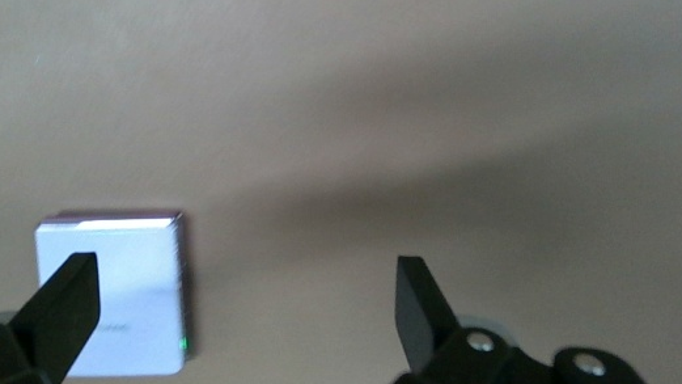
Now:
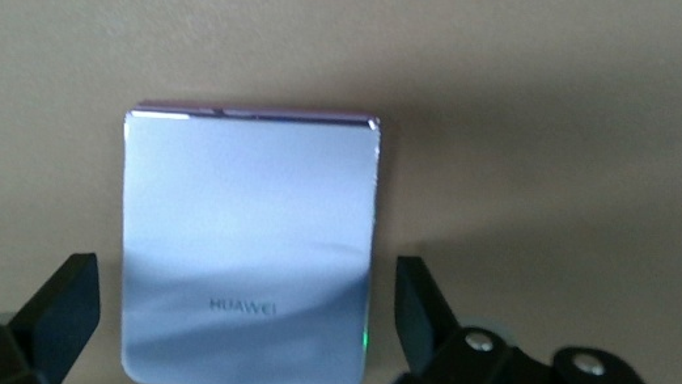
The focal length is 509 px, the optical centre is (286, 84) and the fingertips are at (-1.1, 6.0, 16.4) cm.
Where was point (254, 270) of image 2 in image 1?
[116, 307]
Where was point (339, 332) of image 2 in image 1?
[166, 338]
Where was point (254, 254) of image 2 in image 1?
[115, 299]
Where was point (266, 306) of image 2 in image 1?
[125, 326]
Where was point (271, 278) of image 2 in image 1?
[126, 310]
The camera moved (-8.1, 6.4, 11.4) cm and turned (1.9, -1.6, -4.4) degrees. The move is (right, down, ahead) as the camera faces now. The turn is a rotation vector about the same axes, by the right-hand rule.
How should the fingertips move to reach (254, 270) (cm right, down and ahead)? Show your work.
In image 1: (116, 307)
Lens distortion: small
Without the rotation = (116, 307) rotated by (-1.9, 1.6, 4.4) degrees = (112, 312)
Shift in x = 112 - 254 = -142 px
Pixels from centre = 112 - 286 = -174 px
Depth = (focal length × move right - pixels from centre × move ahead) / shift = (509 × (-8.1) - (-174) × 11.4) / (-142) = (-4122.9 - (-1983.6)) / (-142) = -2139.3 / (-142) = 15.1 cm
Right of the camera = (x - centre x) × depth / focal length = (254 - 286) × 15.1 / 509 = -0.9 cm
Down from the camera = (y - centre y) × depth / focal length = (270 - 84) × 15.1 / 509 = 5.5 cm
From the fingertips = (right, down, depth) - fingertips = (-0.9, 5.5, 15.1) - (-1.1, 6.0, 16.4) = (0.2, -0.5, -1.3) cm
Would closing now pinch that exact spot? yes
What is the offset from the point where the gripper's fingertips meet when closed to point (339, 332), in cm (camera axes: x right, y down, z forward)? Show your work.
In image 1: (166, 338)
Lens distortion: small
Without the rotation = (166, 338) rotated by (-1.9, 1.6, 4.4) degrees = (159, 348)
Shift in x = 159 - 339 = -180 px
Pixels from centre = 159 - 286 = -127 px
Depth = (focal length × move right - pixels from centre × move ahead) / shift = (509 × (-8.1) - (-127) × 11.4) / (-180) = (-4122.9 - (-1447.8)) / (-180) = -2675.1 / (-180) = 14.9 cm
Right of the camera = (x - centre x) × depth / focal length = (339 - 286) × 14.9 / 509 = 1.6 cm
Down from the camera = (y - centre y) × depth / focal length = (332 - 84) × 14.9 / 509 = 7.3 cm
From the fingertips = (right, down, depth) - fingertips = (1.6, 7.3, 14.9) - (-1.1, 6.0, 16.4) = (2.7, 1.3, -1.5) cm
Would closing now pinch that exact spot? maybe
